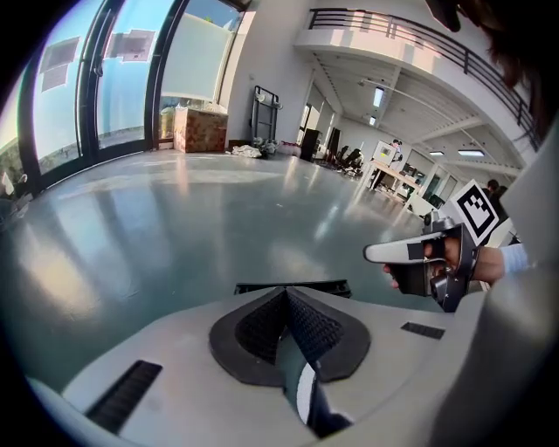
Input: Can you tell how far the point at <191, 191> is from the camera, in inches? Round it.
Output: Approximately 23 in.
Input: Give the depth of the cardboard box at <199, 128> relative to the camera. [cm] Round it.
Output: Estimated at 117 cm.
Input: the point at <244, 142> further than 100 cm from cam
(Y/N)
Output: Y
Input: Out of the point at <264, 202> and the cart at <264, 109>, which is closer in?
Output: Should be the point at <264, 202>.
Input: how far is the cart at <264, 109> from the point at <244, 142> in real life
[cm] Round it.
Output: About 67 cm, straight-line.
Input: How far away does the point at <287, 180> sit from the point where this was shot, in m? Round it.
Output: It's roughly 1.06 m from the lens.
